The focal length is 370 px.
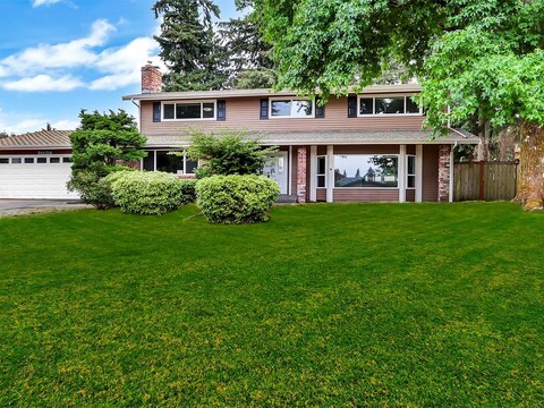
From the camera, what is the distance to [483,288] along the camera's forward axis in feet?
12.7

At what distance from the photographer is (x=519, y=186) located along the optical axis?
440 inches

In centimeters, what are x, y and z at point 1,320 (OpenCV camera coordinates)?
(-232, 100, 323)

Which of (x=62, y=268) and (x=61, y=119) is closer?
(x=62, y=268)

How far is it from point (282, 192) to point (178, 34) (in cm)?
1873

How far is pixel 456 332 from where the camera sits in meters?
2.87

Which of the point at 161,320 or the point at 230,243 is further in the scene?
the point at 230,243

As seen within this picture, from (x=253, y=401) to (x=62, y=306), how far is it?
2.35 metres

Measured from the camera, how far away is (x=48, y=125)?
3237 centimetres

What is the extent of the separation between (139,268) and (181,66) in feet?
90.1

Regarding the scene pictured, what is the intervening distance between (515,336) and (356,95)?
540 inches

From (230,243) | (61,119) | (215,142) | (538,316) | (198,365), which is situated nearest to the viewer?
(198,365)

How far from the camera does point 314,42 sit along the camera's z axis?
8.60 metres

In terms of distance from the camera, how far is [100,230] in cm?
797

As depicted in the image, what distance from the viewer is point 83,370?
2.46 metres

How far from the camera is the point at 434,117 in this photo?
27.9ft

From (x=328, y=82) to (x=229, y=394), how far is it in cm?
794

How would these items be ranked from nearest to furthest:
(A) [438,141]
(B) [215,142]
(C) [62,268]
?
(C) [62,268], (B) [215,142], (A) [438,141]

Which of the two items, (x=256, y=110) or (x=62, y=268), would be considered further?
(x=256, y=110)

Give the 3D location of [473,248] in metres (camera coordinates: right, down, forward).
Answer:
(3.21, 0.71, 5.71)

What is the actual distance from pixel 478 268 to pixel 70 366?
4.56 metres

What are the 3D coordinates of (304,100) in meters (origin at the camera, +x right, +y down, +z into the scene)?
(1.42, -4.51, 15.85)

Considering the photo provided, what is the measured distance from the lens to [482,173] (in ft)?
46.8
